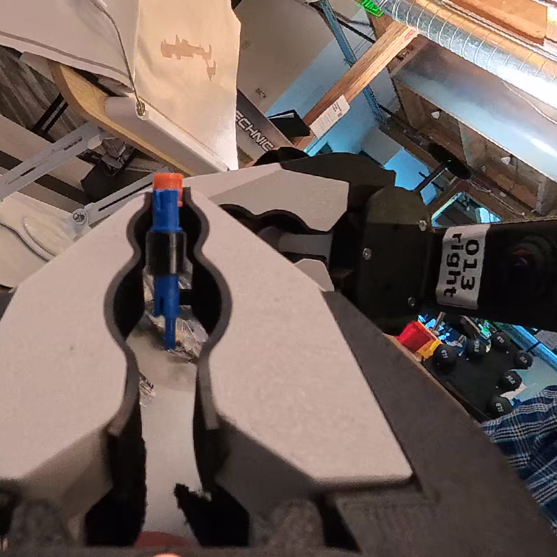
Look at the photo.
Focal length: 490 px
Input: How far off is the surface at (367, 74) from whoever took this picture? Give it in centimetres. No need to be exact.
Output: Roughly 502 centimetres
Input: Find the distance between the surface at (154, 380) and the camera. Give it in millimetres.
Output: Roughly 449 millimetres
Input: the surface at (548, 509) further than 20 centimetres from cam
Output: Yes
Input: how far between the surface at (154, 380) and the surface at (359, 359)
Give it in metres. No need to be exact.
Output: Roughly 0.39 metres
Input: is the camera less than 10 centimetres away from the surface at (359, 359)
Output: Yes
